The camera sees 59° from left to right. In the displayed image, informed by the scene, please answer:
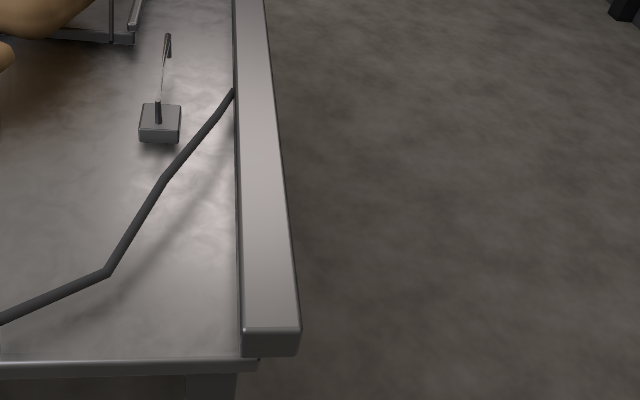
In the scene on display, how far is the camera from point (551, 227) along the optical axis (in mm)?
2629

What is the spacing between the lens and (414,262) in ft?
7.62

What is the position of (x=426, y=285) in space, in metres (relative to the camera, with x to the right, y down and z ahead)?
(0.425, 0.341, 2.239)

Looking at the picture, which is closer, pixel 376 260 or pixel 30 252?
pixel 30 252

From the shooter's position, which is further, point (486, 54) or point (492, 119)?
point (486, 54)

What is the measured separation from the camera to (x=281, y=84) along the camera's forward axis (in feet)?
10.48

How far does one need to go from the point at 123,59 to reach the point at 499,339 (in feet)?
5.29

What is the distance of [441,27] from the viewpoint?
4137 millimetres

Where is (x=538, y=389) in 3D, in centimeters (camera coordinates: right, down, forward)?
(76.4, 66.3, 196.2)

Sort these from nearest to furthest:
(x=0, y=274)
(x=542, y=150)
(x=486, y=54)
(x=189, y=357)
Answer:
1. (x=189, y=357)
2. (x=0, y=274)
3. (x=542, y=150)
4. (x=486, y=54)

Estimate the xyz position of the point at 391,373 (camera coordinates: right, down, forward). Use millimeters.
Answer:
(244, 593, 1918)

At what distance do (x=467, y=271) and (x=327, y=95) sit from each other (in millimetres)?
1358

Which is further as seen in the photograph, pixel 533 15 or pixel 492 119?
pixel 533 15

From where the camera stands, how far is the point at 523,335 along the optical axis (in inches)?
83.82

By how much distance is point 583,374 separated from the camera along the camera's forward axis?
6.692 ft

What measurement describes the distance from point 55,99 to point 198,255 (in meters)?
0.61

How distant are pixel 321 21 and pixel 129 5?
93.84 inches

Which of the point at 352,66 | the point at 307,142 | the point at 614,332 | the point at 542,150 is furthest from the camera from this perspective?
the point at 352,66

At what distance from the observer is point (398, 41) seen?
3.85 metres

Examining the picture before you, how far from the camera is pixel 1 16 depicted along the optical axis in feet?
4.26

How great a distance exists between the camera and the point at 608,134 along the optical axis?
3.36 m

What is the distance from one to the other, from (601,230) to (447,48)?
1.77 m

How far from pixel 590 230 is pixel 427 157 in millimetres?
846
